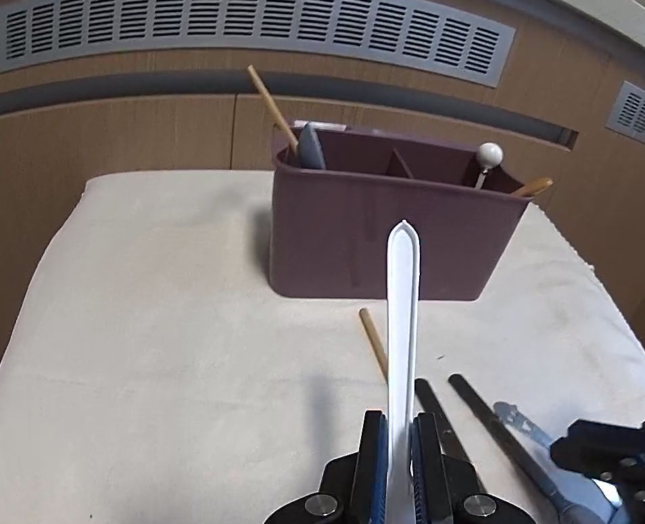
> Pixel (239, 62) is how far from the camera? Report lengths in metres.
0.391 metres or so.
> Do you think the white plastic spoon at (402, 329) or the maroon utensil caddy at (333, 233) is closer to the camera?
I'd say the white plastic spoon.
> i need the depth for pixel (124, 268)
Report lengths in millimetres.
It's about 313 millimetres away.
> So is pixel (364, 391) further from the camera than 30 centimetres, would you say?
no
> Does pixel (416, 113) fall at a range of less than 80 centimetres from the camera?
yes
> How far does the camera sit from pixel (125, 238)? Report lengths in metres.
Pixel (125, 238) sits about 0.344 metres away.
